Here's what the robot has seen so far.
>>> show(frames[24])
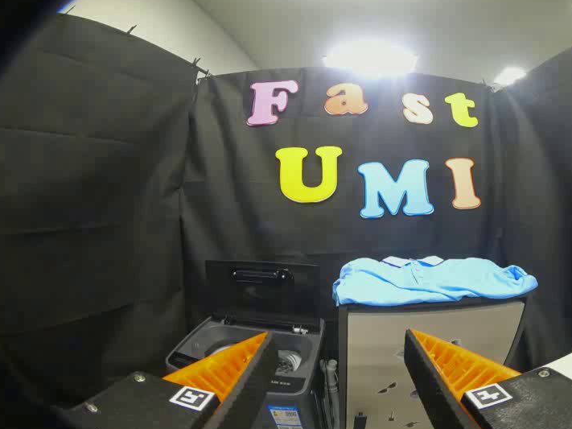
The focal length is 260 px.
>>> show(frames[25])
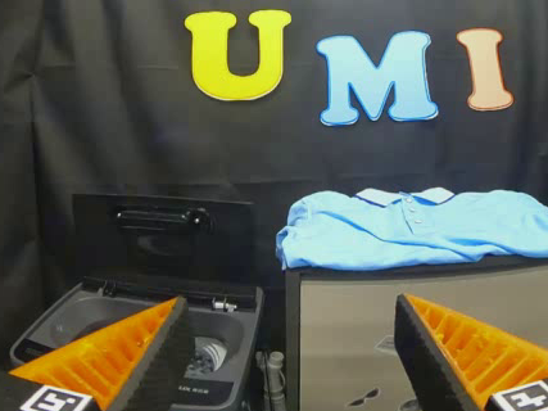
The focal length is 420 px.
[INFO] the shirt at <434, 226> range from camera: 19.9 inches
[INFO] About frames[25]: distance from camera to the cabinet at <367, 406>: 21.5 inches
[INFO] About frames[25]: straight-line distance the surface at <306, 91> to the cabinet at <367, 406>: 38.5 inches
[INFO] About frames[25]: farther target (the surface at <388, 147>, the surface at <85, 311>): The surface at <388, 147>
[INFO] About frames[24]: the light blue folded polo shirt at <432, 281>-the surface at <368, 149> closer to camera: The light blue folded polo shirt at <432, 281>
